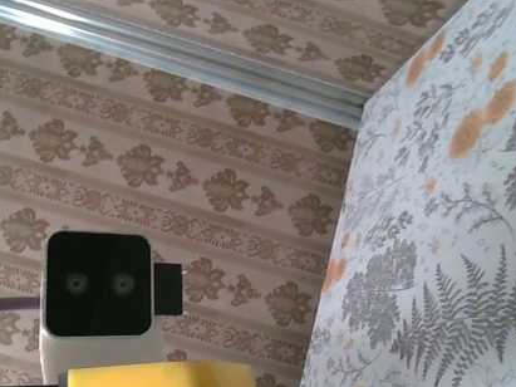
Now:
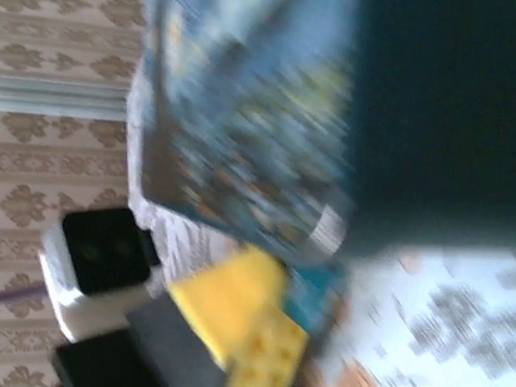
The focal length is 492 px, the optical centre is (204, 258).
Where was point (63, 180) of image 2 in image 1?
[270, 174]
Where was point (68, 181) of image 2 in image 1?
[275, 176]
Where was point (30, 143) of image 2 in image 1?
[247, 129]
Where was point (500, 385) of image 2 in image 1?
out of view
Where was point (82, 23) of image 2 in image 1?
[352, 13]
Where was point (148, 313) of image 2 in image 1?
moved
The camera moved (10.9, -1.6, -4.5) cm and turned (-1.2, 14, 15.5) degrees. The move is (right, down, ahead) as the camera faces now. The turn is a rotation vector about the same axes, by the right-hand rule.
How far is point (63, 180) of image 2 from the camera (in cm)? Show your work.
Match in image 1: (270, 174)
Lens distortion: small
With the camera's turn undone = (270, 174) rotated by (1.2, -14, -15.5) degrees = (124, 165)
Shift in x = 124 - 63 = 61 px
Pixels from centre = 124 - 204 = -80 px
Depth = (focal length × move right - pixels from centre × move ahead) / shift = (492 × 10.9 - (-80) × (-4.5)) / 61 = (5362.8 - 360) / 61 = 5002.8 / 61 = 82.0 cm
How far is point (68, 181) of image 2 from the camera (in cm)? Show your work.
Match in image 1: (275, 176)
Lens distortion: small
With the camera's turn undone = (275, 176) rotated by (1.2, -14, -15.5) degrees = (130, 166)
Shift in x = 130 - 68 = 62 px
Pixels from centre = 130 - 204 = -74 px
Depth = (focal length × move right - pixels from centre × move ahead) / shift = (492 × 10.9 - (-74) × (-4.5)) / 62 = (5362.8 - 333) / 62 = 5029.8 / 62 = 81.1 cm
